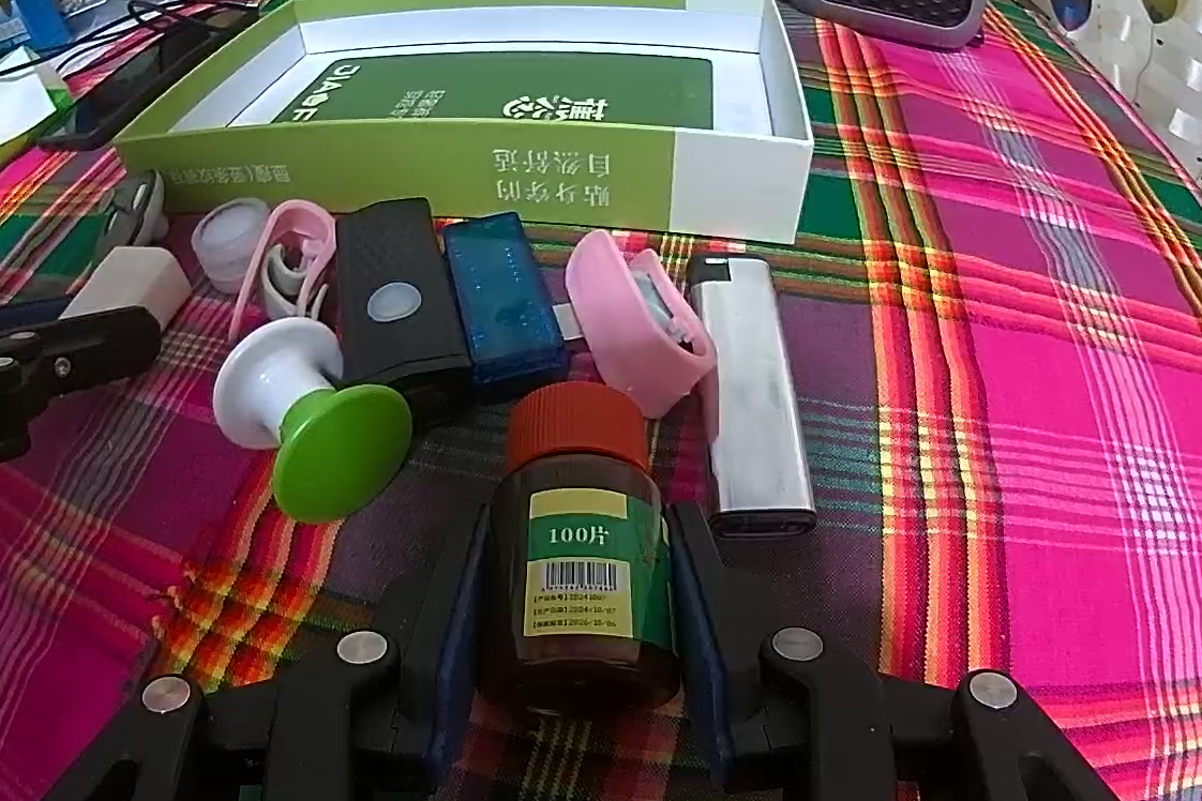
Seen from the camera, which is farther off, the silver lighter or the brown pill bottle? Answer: The silver lighter.
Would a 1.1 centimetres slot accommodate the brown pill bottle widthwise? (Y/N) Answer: N.
